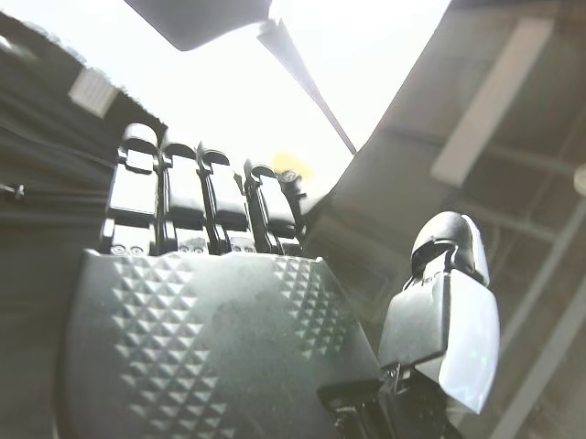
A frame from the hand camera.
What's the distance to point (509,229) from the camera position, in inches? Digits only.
71.9
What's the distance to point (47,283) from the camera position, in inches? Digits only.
19.0
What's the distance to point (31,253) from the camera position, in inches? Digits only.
18.9
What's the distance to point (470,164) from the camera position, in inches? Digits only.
73.7
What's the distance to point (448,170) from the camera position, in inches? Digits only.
74.2
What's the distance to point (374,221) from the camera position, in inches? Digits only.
74.1
